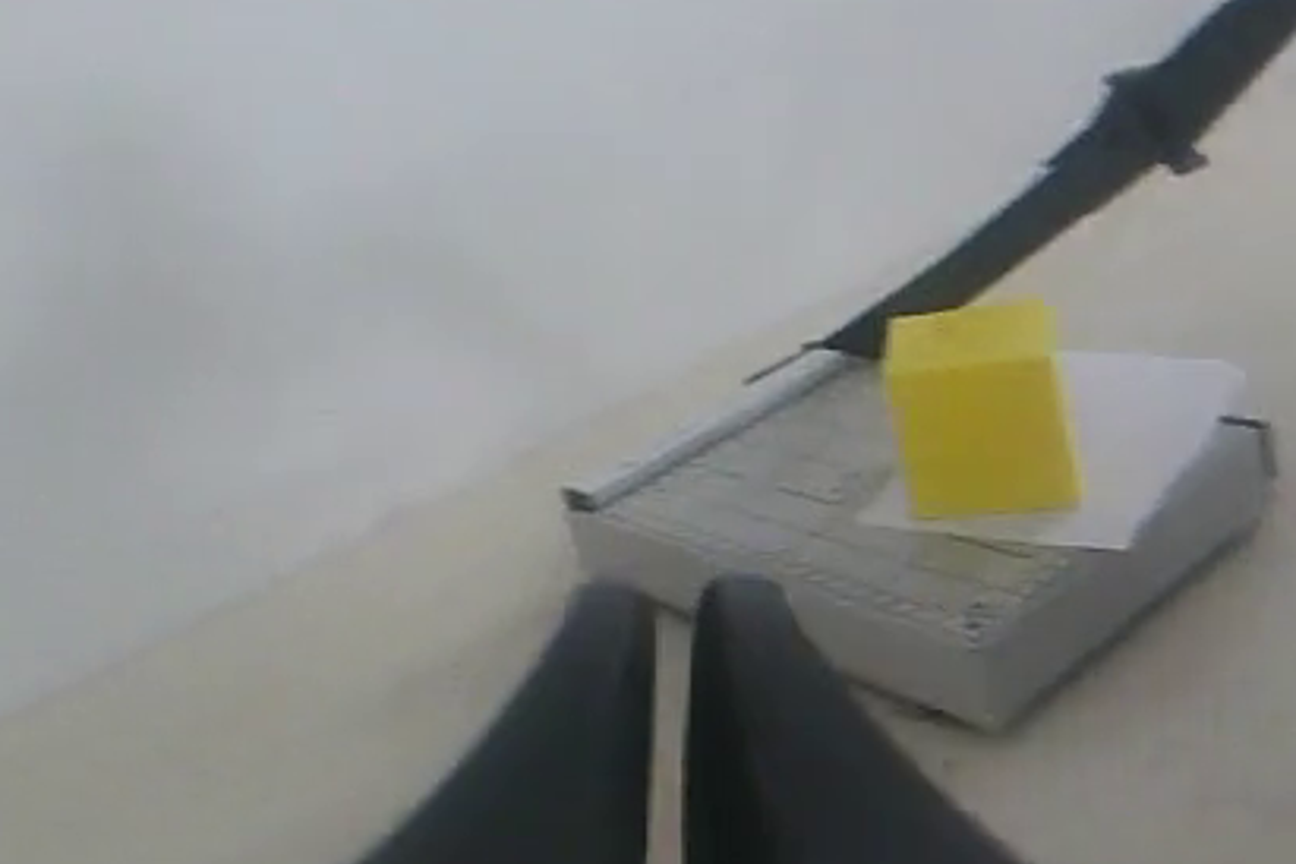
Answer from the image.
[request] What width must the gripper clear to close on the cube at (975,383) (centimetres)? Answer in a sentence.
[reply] From the image, the width of the cube at (975,383) is estimated at 6.1 cm.
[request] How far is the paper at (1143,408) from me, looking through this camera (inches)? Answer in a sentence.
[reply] The paper at (1143,408) has a depth from the camera of 24.5 in.
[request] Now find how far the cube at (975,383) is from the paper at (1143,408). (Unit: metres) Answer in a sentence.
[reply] The real-world distance between the paper at (1143,408) and the cube at (975,383) is approximately 0.109 m.
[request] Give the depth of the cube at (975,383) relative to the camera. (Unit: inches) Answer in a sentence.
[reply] In camera coordinates, the cube at (975,383) has a depth of 21.7 in.
